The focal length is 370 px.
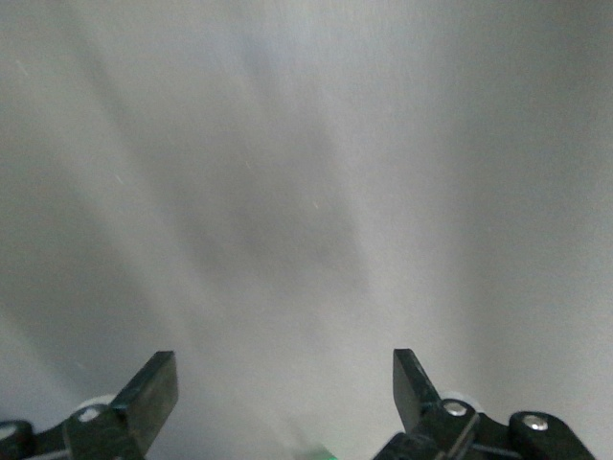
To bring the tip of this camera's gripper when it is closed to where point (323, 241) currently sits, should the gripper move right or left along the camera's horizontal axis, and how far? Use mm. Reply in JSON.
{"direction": "right", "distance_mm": 21}

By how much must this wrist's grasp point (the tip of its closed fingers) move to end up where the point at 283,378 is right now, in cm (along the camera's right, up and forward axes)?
(-1.3, -7.0, 17.5)

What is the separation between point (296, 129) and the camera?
0.781 feet

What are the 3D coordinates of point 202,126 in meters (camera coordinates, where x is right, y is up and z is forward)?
(-0.068, 0.069, 0.235)

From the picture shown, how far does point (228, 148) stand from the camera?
0.795ft

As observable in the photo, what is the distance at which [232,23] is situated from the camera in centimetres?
21.0

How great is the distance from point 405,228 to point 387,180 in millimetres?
41

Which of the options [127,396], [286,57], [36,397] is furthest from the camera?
[36,397]

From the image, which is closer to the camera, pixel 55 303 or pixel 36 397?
pixel 55 303

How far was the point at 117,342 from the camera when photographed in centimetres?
31.5

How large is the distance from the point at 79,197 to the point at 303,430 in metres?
0.297

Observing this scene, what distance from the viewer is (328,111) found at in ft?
0.766

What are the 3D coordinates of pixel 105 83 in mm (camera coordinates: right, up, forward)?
(-123, 91, 222)

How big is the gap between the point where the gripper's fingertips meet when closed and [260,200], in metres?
0.131

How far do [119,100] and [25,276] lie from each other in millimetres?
163

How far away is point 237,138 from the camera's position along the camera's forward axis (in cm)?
24.0

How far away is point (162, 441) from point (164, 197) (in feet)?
0.881

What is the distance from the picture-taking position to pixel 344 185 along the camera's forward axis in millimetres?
256

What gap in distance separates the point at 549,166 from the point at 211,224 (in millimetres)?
240

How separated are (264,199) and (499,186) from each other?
165mm

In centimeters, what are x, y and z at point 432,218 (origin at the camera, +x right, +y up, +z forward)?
(8.9, 1.1, 27.0)

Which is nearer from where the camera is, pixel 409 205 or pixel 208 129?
pixel 208 129

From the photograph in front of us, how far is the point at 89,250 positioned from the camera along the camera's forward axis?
0.898 ft

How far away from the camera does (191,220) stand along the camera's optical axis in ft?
0.871

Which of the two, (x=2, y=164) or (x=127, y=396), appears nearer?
(x=127, y=396)

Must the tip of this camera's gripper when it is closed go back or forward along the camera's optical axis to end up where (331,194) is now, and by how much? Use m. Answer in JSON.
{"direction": "forward", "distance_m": 0.095}

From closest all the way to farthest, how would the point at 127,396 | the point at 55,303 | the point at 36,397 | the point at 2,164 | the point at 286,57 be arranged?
the point at 127,396 < the point at 286,57 < the point at 2,164 < the point at 55,303 < the point at 36,397
